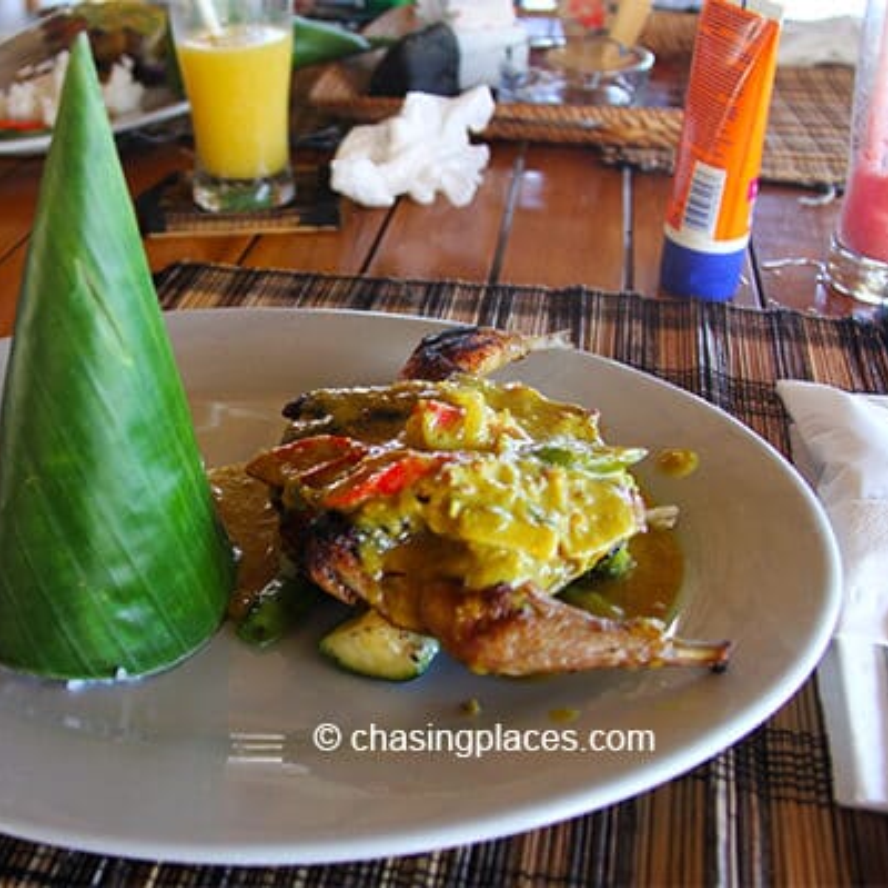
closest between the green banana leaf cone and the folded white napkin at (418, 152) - the green banana leaf cone
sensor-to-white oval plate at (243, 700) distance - 0.439 m
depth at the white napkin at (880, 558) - 0.463 m
